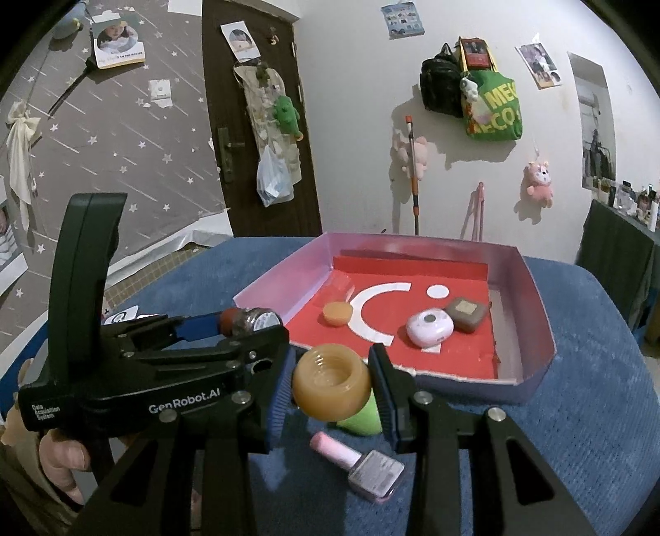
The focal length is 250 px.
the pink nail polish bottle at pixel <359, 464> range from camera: 145 mm.
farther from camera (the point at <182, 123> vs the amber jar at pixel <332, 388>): The point at <182, 123>.
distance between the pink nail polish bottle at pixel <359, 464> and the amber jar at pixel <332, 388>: 99 mm.
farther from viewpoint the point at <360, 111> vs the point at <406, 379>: The point at <360, 111>.
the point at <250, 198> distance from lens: 1117 mm.
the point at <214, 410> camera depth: 66 mm.
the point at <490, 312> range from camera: 276 mm.
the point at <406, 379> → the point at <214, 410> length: 68 mm.
